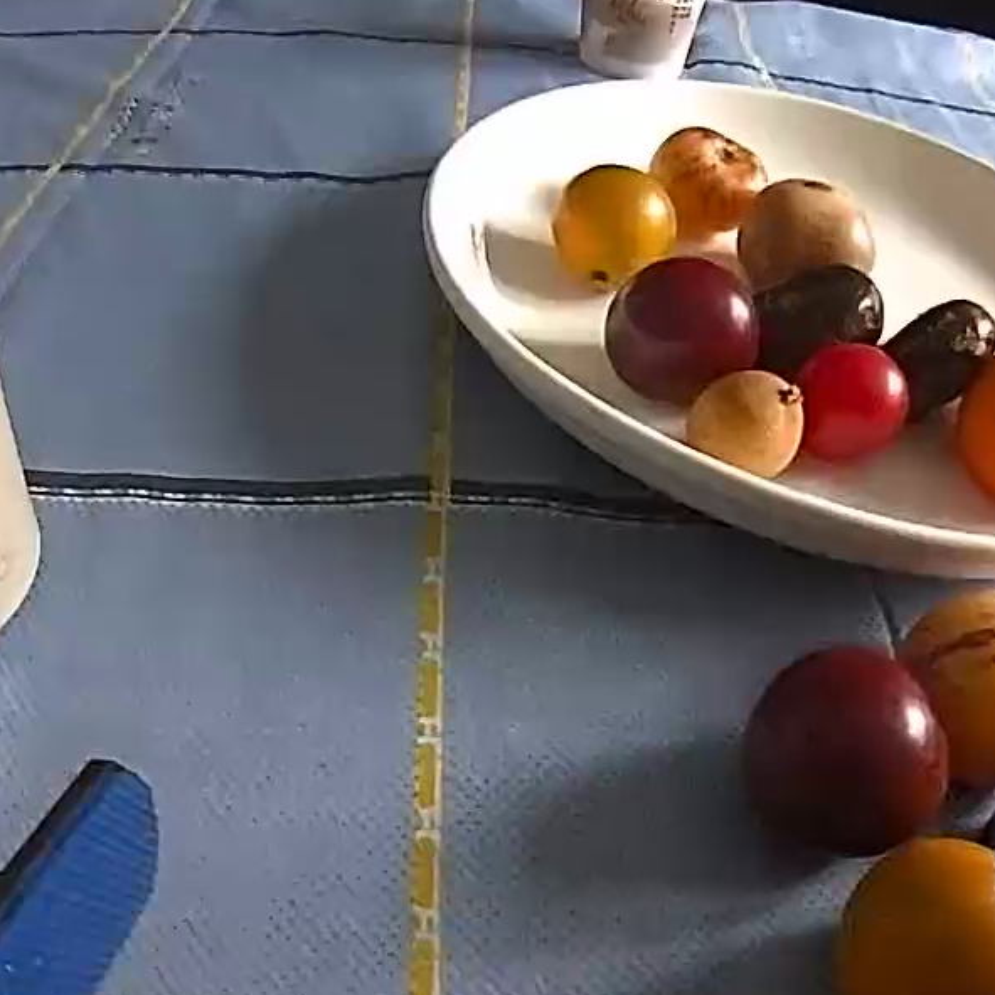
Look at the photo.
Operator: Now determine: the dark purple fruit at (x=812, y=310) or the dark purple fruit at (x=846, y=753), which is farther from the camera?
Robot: dark purple fruit at (x=812, y=310)
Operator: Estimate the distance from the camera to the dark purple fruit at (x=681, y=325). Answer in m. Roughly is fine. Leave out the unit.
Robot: 0.26
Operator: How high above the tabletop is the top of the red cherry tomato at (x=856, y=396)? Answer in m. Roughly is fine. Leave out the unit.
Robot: 0.04
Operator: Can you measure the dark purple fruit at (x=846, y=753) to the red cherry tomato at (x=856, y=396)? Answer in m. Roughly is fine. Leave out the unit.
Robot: 0.11
